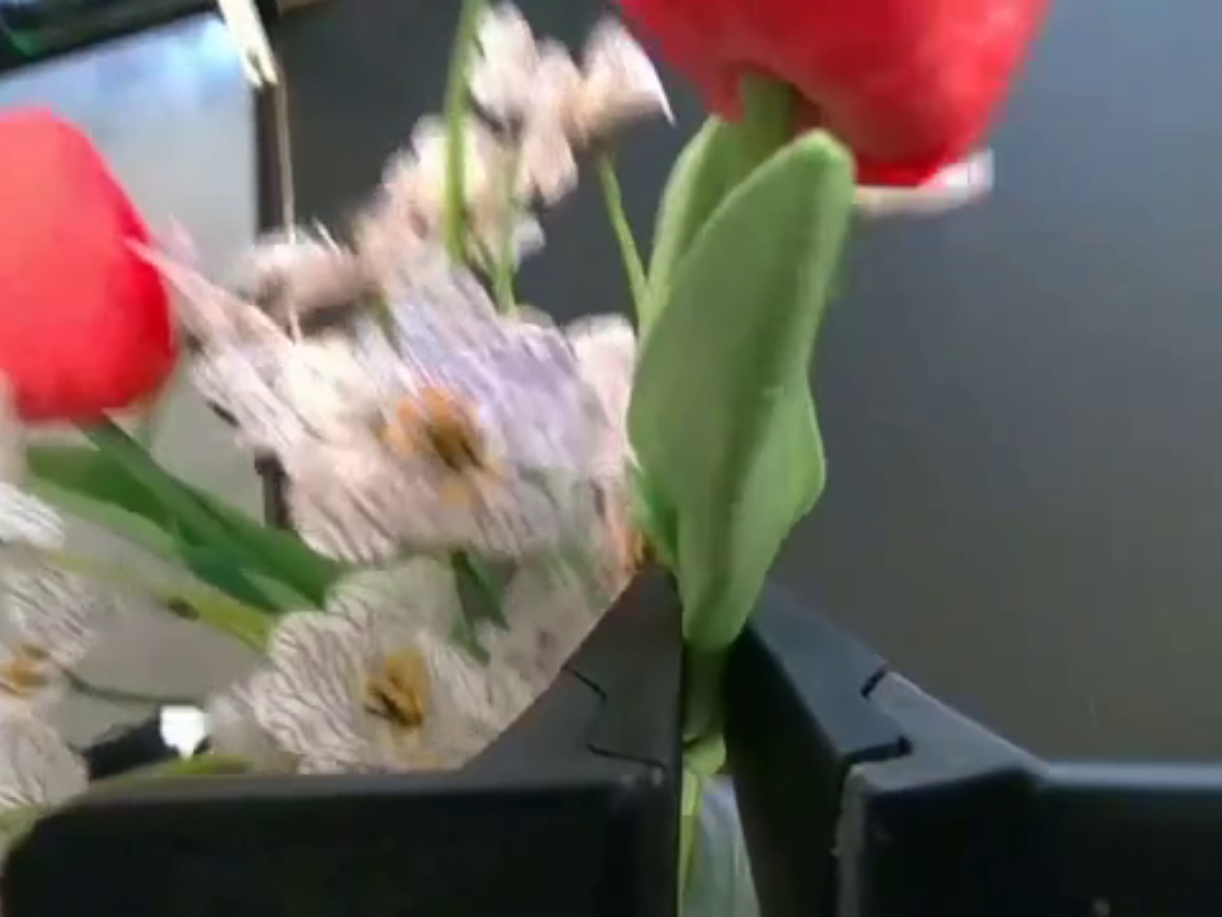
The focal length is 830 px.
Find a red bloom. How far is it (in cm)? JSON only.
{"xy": [29, 301], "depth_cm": 11.5}
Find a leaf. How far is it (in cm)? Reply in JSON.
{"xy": [719, 419], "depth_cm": 7.7}
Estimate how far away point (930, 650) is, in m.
0.37
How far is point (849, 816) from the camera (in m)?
0.06
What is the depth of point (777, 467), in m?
0.08
